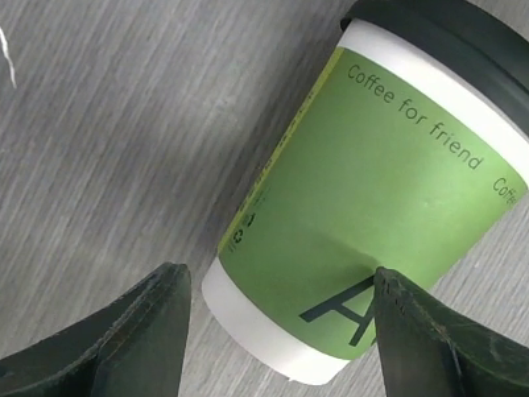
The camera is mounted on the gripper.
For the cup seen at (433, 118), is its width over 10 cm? No.
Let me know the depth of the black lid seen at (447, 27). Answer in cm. It's roughly 14.0 cm from the lens.
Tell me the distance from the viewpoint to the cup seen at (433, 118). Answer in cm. Close to 14.1 cm.
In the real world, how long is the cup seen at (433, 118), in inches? Maybe 4.8 in.
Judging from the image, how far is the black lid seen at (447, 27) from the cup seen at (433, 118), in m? Straight line: 0.025 m.
